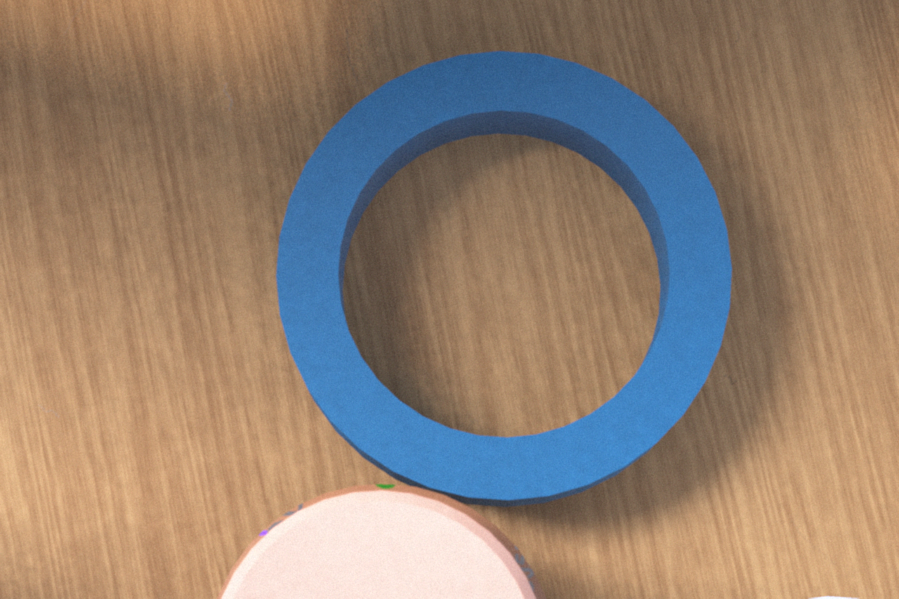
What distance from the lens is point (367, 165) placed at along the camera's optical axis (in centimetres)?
53.8

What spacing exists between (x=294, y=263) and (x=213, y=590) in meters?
0.080

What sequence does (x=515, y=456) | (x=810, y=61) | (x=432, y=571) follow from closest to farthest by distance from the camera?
1. (x=432, y=571)
2. (x=515, y=456)
3. (x=810, y=61)

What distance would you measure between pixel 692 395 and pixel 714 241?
0.118 feet

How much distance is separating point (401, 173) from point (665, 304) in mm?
73

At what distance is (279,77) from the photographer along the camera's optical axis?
56.6cm

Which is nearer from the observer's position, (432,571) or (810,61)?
(432,571)

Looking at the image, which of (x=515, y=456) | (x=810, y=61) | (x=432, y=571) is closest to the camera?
(x=432, y=571)

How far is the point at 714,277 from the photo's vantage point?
535 millimetres

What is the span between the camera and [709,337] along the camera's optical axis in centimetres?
53.2

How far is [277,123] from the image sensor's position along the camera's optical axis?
565 millimetres

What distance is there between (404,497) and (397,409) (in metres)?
0.121

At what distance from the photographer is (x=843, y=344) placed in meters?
0.556

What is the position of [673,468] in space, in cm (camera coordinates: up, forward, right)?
(-4.0, 55.2, 5.3)

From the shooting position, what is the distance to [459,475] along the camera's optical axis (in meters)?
0.527

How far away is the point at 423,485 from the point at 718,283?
0.082 meters

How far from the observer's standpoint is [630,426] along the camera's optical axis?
0.529 meters

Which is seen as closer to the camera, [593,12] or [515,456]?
[515,456]

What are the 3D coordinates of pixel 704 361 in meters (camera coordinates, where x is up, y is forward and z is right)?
(-0.014, 0.532, 0.058)

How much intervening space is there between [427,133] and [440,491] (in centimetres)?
8.4

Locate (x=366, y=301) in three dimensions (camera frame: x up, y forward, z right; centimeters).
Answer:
(0.0, 55.8, -2.0)

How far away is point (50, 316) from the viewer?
0.557m
